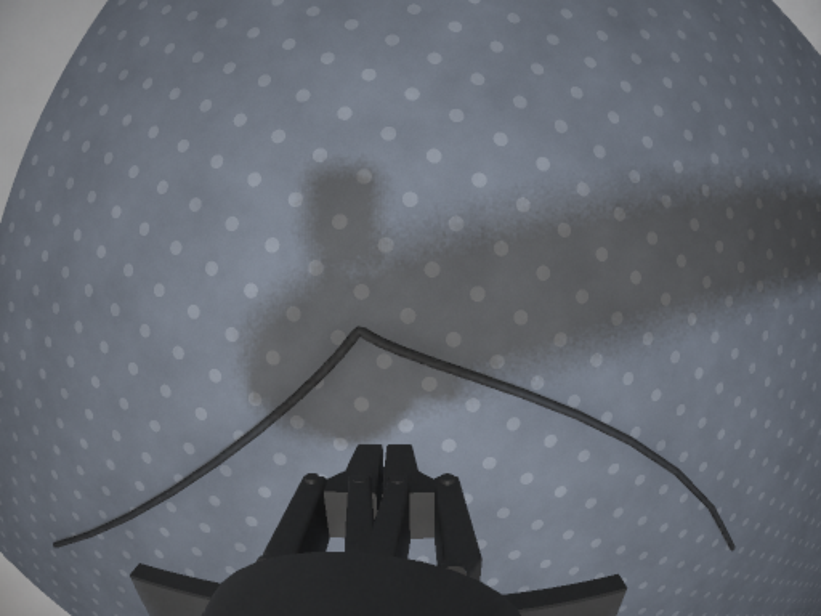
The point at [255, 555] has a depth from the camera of 22 centimetres.
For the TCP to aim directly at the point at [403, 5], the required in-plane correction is 1 centimetre right and 24 centimetres up.
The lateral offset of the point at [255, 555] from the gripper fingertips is 10 centimetres left.
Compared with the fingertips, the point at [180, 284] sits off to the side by 12 centimetres left.
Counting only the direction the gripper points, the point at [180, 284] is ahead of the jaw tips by 7 centimetres.
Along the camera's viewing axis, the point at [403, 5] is 20 centimetres out.
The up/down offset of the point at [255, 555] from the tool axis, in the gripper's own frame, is 12 centimetres down.
